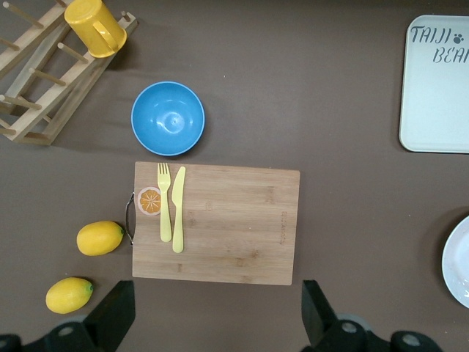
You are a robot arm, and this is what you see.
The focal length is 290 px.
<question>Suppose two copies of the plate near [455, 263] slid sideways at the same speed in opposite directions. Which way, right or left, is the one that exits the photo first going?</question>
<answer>right</answer>
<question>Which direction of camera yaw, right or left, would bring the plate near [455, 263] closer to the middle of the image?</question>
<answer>right</answer>
